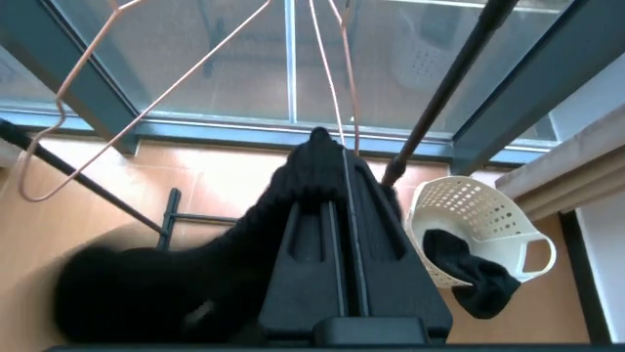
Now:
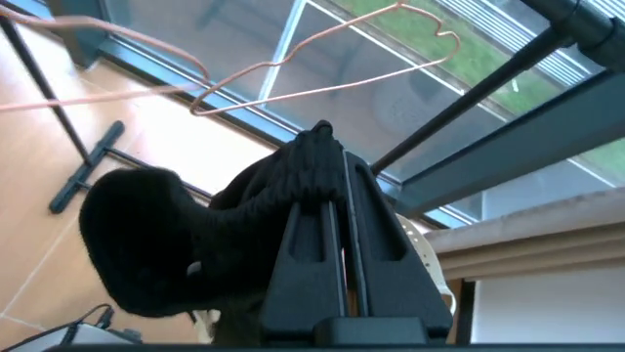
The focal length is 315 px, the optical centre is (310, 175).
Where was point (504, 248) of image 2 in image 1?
[590, 170]
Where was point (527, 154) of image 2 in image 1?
[576, 63]
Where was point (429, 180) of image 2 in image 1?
[478, 127]
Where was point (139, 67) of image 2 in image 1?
[174, 135]
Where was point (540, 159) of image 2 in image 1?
[593, 63]
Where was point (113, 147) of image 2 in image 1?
[178, 212]
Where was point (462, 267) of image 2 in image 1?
[553, 201]
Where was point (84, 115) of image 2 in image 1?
[145, 196]
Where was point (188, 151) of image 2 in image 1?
[239, 190]
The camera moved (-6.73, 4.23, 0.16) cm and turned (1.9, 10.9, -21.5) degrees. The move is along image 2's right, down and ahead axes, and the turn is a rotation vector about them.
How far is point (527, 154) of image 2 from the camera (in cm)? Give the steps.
Match in image 1: (576, 63)
Lens distortion: small
With the camera's turn undone = (576, 63) rotated by (-1.9, -10.9, 21.5) degrees = (503, 169)
Shift in x = 503 - 527 = -24 px
Pixels from centre = 503 - 310 = 193 px
Depth = (focal length * move right - pixels from centre * move ahead) / shift = (315 * (-6.73) - 193 * 0.16) / (-24) = (-2119.95 - 30.88) / (-24) = -2150.83 / (-24) = 89.6 cm
